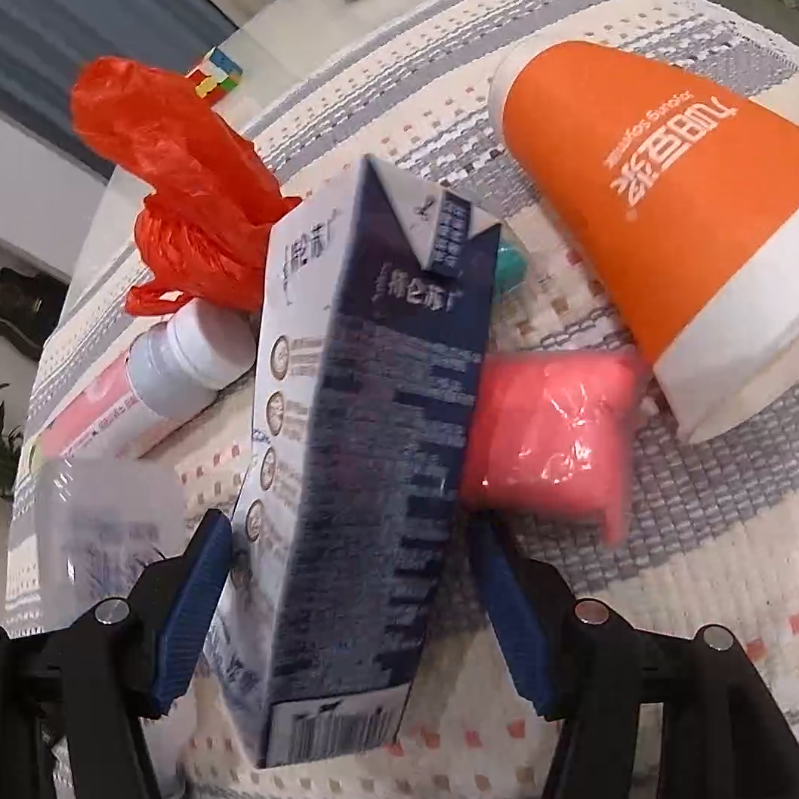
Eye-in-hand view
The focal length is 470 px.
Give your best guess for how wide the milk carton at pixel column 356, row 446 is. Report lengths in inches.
1.9 inches
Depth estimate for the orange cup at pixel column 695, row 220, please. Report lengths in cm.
7.1 centimetres
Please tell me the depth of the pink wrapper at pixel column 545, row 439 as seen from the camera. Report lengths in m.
0.097 metres
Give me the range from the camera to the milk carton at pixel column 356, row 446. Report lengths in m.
0.090 metres
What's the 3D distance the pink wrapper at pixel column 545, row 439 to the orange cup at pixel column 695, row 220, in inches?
2.3 inches
